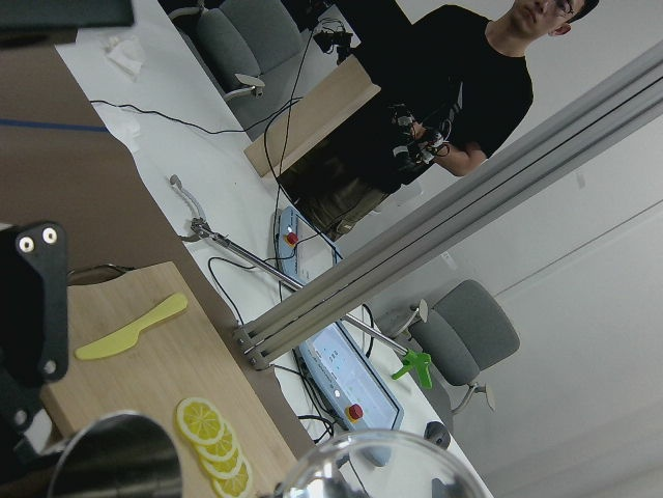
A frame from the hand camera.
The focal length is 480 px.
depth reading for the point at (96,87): 37 inches
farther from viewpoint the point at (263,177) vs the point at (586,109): the point at (263,177)
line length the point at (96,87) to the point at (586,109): 35 inches
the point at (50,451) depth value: 5 inches
